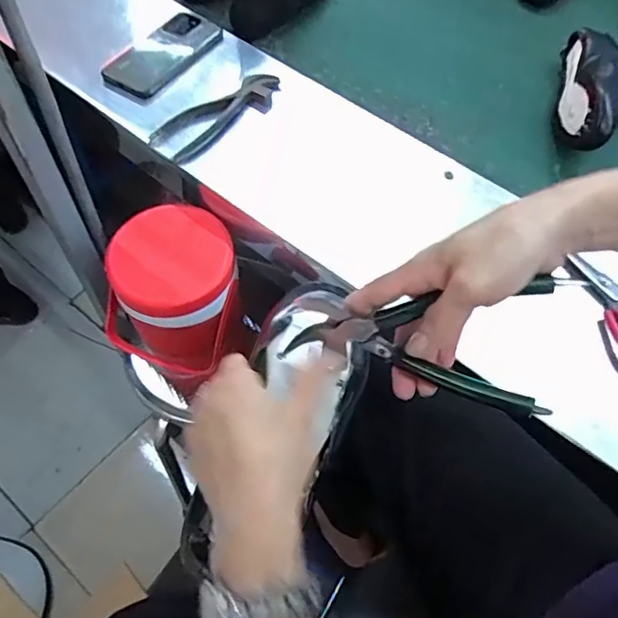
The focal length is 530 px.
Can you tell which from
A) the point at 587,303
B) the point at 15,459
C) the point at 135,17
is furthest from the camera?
the point at 15,459

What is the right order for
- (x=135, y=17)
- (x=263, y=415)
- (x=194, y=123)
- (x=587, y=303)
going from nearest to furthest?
1. (x=263, y=415)
2. (x=587, y=303)
3. (x=194, y=123)
4. (x=135, y=17)

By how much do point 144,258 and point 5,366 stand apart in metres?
0.93

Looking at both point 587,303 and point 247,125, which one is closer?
point 587,303

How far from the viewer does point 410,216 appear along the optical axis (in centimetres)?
66.6

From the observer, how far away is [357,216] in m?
0.69

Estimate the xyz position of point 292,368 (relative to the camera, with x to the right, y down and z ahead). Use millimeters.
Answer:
(-12, 43, 380)

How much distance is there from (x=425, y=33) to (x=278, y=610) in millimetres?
985

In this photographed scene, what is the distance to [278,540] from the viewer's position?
236mm

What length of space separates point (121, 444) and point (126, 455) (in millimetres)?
38

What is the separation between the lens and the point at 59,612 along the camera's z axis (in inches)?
39.41

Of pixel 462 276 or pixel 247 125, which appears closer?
pixel 462 276

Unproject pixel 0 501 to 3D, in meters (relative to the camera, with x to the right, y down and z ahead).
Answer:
(-0.673, 0.420, 1.160)

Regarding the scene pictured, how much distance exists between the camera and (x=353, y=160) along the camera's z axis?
68.3 cm

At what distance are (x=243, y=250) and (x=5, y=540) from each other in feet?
2.96

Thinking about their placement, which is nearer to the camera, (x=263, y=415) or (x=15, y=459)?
(x=263, y=415)

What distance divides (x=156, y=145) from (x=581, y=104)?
53.2cm

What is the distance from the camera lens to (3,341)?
1347 millimetres

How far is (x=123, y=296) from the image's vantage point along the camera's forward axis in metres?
0.59

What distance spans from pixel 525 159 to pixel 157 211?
1.572 feet

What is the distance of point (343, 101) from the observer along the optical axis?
2.295ft

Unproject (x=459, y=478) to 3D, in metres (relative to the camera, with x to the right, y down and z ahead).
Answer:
(0.139, 0.157, 0.492)

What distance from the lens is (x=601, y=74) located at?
68.6 centimetres
